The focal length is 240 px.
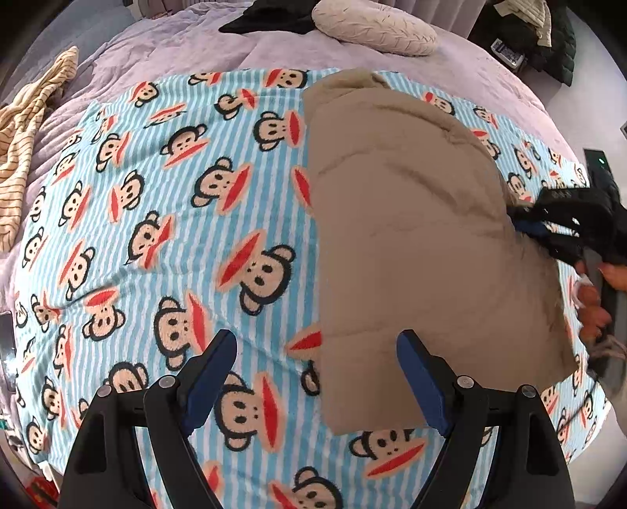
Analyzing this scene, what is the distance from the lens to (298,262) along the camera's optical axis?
0.26 metres

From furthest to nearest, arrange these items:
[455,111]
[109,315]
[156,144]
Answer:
[455,111]
[156,144]
[109,315]

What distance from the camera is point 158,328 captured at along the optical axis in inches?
8.65

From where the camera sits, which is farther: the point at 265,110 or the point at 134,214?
the point at 265,110

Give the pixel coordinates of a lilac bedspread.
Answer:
(176,51)

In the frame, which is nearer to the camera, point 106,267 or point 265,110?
point 106,267

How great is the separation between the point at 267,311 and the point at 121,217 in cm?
25.1

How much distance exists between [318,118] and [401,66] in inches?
17.06

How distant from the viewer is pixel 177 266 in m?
0.24

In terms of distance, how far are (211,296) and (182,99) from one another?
0.37 meters

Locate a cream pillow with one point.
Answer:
(376,27)

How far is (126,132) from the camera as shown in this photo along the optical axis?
0.28 metres

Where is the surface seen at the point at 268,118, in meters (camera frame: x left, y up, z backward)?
(0.071, 0.224, -0.313)

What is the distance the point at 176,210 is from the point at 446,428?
12.64 inches

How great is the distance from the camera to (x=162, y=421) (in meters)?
0.05

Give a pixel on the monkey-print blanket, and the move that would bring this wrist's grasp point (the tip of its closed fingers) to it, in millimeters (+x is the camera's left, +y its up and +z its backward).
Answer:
[156, 195], offset (216, 132, -138)

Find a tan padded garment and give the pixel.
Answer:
(412,234)

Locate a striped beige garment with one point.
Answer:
(23, 129)

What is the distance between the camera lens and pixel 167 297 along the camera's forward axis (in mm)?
233

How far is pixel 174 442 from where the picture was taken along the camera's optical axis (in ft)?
0.14

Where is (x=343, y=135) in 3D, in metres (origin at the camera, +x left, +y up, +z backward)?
(-0.025, 0.119, -0.195)

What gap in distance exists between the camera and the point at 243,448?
184mm
